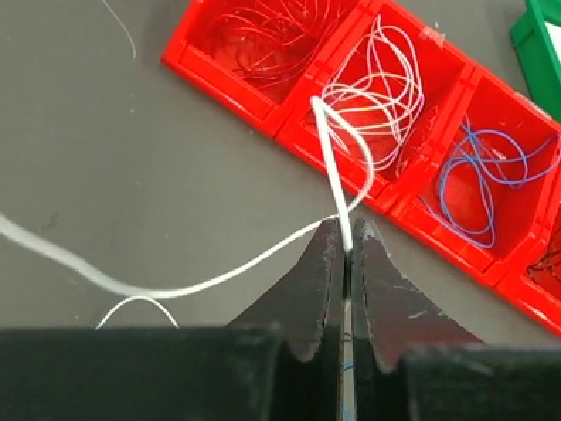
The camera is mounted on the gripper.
<question>Looking at this photo, is the spot at (x=478, y=302) or the spot at (x=455, y=12) farther from where the picture was taken?</question>
<answer>the spot at (x=455, y=12)</answer>
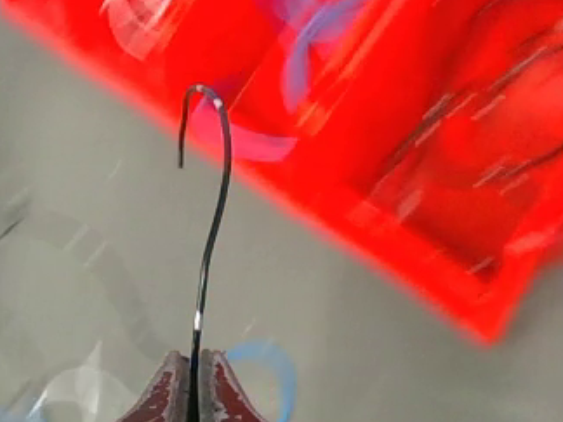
<question>Looking at this photo, is the spot at (x=287, y=301) or the spot at (x=106, y=118) farther from where the picture was taken?</question>
<answer>the spot at (x=106, y=118)</answer>
